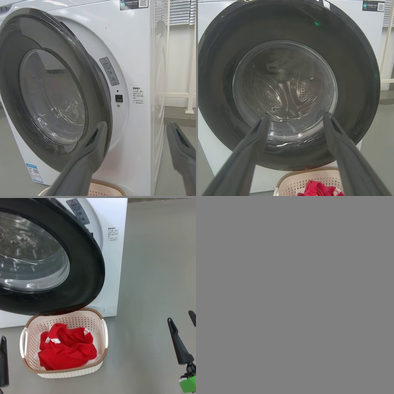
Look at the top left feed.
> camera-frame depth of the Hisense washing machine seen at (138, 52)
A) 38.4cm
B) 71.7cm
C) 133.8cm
A
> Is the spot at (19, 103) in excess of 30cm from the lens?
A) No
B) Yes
B
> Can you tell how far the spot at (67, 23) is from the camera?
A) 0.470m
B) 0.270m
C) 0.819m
A
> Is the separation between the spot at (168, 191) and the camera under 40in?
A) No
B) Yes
B
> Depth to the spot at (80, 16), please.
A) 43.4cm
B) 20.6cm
A
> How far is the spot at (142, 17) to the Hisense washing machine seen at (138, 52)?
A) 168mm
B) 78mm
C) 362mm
B
